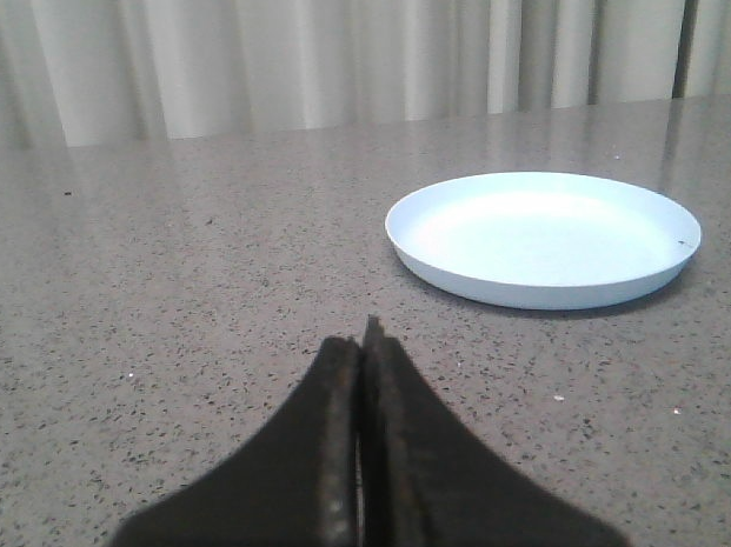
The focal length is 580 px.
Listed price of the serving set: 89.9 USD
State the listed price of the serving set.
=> 89.9 USD
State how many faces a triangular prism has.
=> Five faces
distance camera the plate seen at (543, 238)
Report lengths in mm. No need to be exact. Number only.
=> 380
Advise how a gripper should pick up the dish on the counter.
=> Grip it gently by the rim and keep it level while lifting.
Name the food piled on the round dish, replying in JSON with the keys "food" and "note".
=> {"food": null, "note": "The dish is empty; there is no food on it."}
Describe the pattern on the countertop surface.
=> Fine brown and grey speckles
